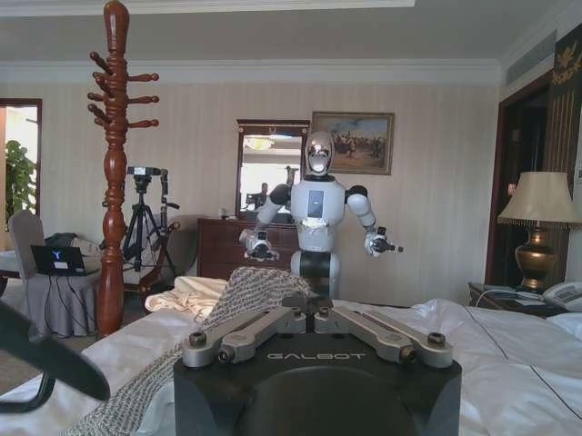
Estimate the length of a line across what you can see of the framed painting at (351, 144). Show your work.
True span ≈ 60.0 cm
Opposite edges: (351, 173), (352, 112)
Span in the image = sqrt((352 - 351)^2 + (173 - 112)^2) = 61 px
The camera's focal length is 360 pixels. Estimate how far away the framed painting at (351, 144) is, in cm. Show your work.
Depth = focal length * true span / span in the image = 360 * 60.0 / 61 = 354.1 cm
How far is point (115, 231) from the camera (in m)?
1.37
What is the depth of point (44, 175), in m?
4.06
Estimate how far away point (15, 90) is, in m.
4.07
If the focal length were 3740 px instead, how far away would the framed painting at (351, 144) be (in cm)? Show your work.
Depth = focal length * true span / span in the image = 3740 * 60.0 / 61 = 3678.7 cm
